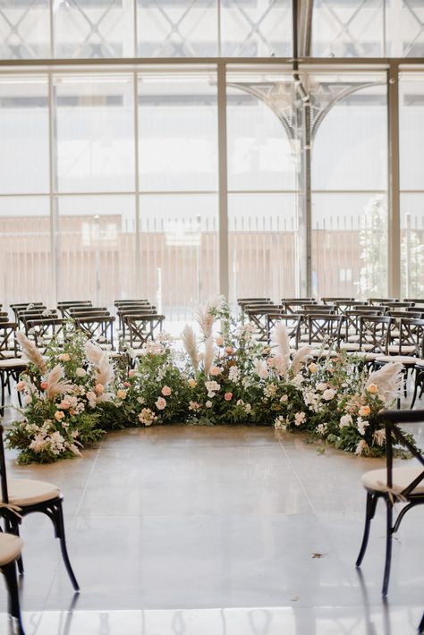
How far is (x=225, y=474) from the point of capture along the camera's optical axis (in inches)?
209

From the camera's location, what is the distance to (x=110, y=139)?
14.0 metres

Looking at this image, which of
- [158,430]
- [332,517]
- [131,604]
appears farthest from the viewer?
[158,430]

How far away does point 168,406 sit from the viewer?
7.01 meters

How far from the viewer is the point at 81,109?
13953mm

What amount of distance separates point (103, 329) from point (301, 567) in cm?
729

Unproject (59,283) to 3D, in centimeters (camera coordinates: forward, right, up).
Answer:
(1398, -256, 56)

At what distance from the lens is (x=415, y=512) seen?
4.44m

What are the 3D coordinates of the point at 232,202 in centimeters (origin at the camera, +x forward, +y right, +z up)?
(1402, 34, 193)

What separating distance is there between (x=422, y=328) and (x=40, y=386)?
4.33m

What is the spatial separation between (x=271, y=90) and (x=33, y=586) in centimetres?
1183

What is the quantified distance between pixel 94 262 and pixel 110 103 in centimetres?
268

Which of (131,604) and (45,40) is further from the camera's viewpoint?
(45,40)

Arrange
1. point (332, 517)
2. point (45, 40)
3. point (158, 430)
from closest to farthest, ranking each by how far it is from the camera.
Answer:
1. point (332, 517)
2. point (158, 430)
3. point (45, 40)

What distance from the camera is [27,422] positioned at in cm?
591

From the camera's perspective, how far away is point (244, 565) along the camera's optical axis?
364cm

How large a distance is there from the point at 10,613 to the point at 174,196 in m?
11.4

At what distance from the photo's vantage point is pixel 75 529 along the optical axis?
4168 millimetres

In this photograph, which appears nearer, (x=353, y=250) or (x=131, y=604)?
(x=131, y=604)

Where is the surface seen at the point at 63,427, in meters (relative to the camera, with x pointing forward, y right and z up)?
(5.90, -1.05, -0.78)

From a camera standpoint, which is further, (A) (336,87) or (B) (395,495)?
(A) (336,87)

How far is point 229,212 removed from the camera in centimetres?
1401

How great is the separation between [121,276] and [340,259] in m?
3.73
